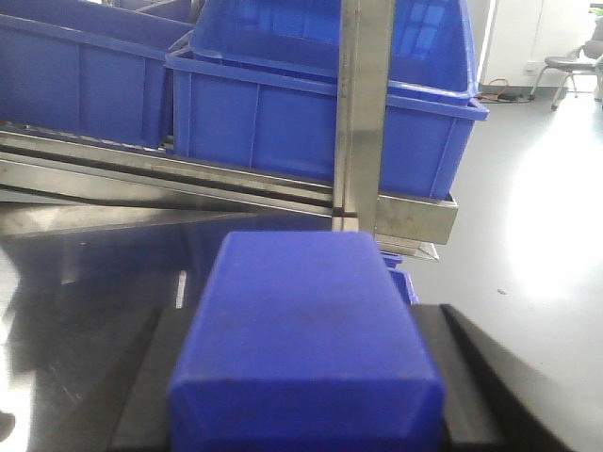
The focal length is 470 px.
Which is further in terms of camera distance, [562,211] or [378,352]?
[562,211]

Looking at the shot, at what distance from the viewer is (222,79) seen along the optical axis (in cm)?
67.7

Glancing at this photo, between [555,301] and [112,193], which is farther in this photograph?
[555,301]

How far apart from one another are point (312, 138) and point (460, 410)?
64.4cm

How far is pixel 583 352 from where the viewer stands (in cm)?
140.0

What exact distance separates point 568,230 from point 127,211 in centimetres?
202.6

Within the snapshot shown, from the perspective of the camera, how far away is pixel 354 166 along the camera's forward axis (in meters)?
0.64

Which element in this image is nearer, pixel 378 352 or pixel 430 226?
pixel 378 352

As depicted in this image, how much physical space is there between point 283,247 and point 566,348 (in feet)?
5.21

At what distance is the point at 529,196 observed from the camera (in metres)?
2.42

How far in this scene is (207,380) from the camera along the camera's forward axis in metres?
0.07

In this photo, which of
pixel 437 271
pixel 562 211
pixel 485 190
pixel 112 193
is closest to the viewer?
pixel 112 193

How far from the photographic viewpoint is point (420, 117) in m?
0.68

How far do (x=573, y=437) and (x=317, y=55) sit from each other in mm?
939

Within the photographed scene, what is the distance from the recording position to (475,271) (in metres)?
1.79

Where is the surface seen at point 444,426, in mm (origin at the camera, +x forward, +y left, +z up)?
(74, -23, -34)

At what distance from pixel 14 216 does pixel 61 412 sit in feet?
1.31

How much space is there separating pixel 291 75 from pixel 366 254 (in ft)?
1.99

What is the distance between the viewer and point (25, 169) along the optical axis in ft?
2.23

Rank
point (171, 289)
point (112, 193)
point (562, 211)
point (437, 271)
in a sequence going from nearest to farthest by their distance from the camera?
point (171, 289) → point (112, 193) → point (437, 271) → point (562, 211)

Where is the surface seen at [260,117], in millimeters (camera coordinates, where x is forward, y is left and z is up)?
(699, 60, 140)

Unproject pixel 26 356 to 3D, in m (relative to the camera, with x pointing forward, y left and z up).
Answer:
(0.407, 0.238, -0.127)

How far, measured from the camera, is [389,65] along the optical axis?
1.898 feet
